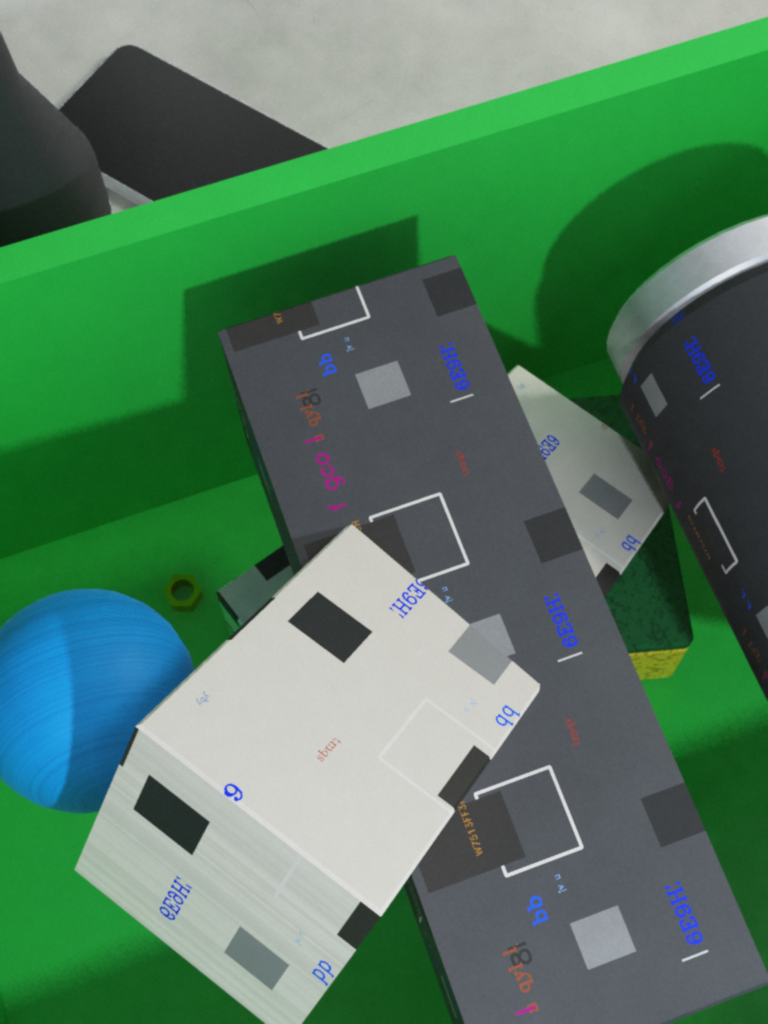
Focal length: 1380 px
In camera coordinates, the box located at (334, 743) has a depth of 31.6 cm.
In camera coordinates, the nut located at (178, 583) has a depth of 52.7 cm.
Of the ball located at (80, 692) and pixel (228, 154), the one with the larger depth is pixel (228, 154).
The camera is separated from pixel (189, 270) by 41.6 cm.
In camera coordinates, pixel (410, 881) has a depth of 35.6 cm.
